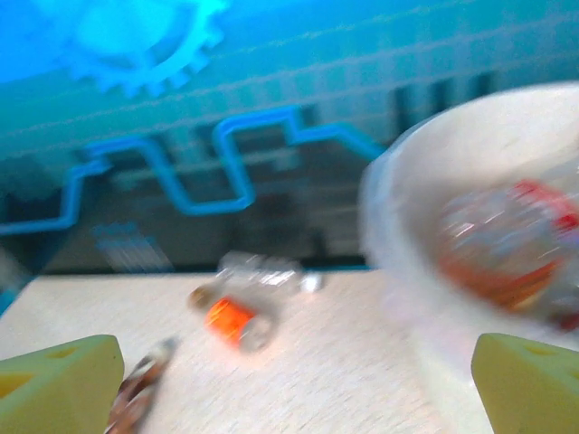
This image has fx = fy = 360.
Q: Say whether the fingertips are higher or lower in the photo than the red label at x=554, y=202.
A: The fingertips are lower in the photo.
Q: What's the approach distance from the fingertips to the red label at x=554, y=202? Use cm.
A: Approx. 19.8 centimetres.
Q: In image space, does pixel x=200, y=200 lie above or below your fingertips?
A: In the camera image, pixel x=200, y=200 is above the fingertips.
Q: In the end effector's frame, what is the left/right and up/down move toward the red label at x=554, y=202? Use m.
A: It's 0.214 metres to the right and 0.042 metres down.
